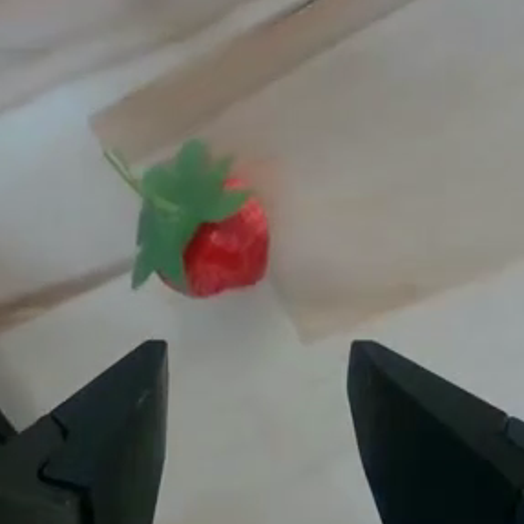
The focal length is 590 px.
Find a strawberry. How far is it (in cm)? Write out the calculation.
Location: (201, 214)
Endpoints: (179, 150), (208, 297)
Size in the image = √((208 - 179)² + (297 - 150)²) = 150 px
Physical size ≈ 4.0 cm
Depth = focal length × physical size / size in the image = 590 × 4.0 / 150 = 15.7 cm
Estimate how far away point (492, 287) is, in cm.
17.0
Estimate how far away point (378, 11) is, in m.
0.141
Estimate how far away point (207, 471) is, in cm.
20.9
